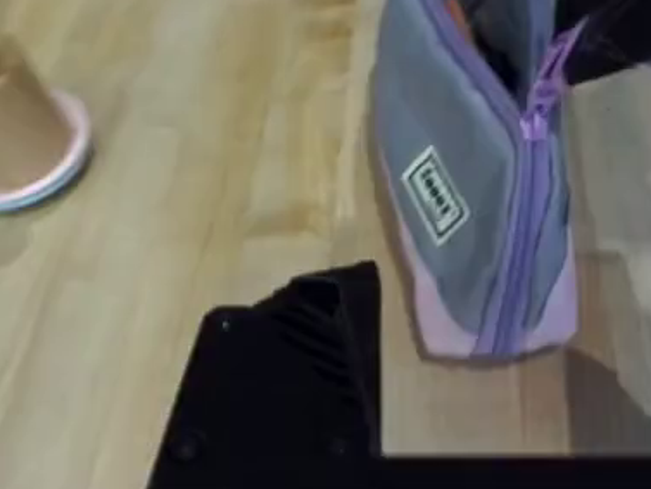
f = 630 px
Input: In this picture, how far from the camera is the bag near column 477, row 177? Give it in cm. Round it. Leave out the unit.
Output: 24
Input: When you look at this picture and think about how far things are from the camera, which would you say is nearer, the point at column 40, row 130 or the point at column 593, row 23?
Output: point at column 593, row 23
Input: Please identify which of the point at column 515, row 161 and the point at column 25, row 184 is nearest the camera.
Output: point at column 515, row 161
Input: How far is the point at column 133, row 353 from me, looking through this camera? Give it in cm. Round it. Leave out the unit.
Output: 30
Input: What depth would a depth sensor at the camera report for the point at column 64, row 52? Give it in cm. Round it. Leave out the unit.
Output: 41
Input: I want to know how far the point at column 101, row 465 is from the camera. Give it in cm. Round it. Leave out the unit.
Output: 27
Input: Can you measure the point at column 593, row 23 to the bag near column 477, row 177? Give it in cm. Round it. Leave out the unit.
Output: 7
